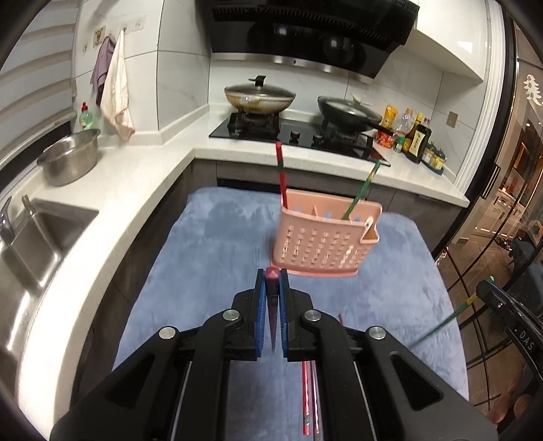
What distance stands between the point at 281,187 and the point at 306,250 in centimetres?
12.8

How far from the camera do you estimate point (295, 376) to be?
0.25 m

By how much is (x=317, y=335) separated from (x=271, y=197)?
20.31 inches

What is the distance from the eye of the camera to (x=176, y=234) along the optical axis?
1.403ft

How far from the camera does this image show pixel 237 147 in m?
0.68

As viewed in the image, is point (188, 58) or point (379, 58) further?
point (379, 58)

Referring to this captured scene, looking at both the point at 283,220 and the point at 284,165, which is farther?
the point at 284,165

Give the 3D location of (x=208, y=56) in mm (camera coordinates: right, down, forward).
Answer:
(-346, -891, 838)

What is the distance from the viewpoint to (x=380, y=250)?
469 millimetres

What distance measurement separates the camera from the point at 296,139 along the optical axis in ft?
2.57

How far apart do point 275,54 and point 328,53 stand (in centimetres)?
27.0

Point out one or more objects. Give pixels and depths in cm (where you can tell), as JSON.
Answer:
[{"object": "steel bowl", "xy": [70, 157]}, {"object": "sink", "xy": [41, 234]}, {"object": "blue mat", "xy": [210, 258], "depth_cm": 39.7}, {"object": "dark red chopstick", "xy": [272, 305], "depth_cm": 12.1}, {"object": "pink slotted basket", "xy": [322, 247], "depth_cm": 34.2}]

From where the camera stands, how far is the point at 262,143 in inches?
28.89

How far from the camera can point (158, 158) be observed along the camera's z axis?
22.25 inches

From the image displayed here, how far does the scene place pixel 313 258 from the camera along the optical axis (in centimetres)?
36.6

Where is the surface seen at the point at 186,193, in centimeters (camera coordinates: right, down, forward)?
(-30.4, -9.5, 69.8)

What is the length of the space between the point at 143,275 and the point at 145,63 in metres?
0.67

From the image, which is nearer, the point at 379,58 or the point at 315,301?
the point at 315,301
